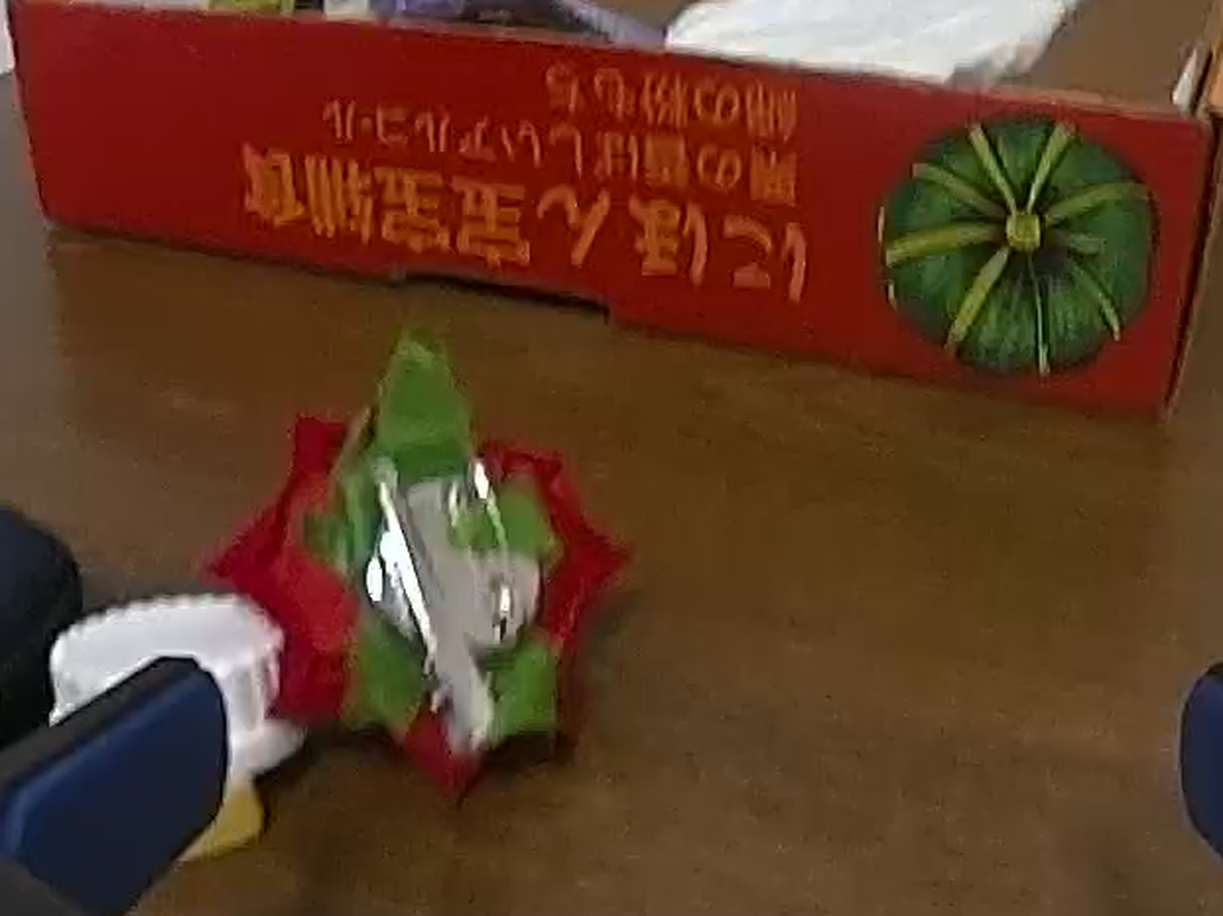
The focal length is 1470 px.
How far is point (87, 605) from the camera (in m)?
0.25
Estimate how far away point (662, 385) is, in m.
0.33
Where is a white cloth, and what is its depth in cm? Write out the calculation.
Position in the image: (952, 4)
Edge pixels: (671, 25), (1080, 2)
Size in pixels = √((1080 - 671)² + (25 - 2)²) = 410 px
Actual size ≈ 10.5 cm
Distance from the camera = focal length × actual size / size in pixels = 1470 × 10.5 / 410 = 37.6 cm
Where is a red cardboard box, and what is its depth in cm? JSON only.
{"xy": [1017, 235], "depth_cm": 30.3}
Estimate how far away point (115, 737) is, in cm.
10.6
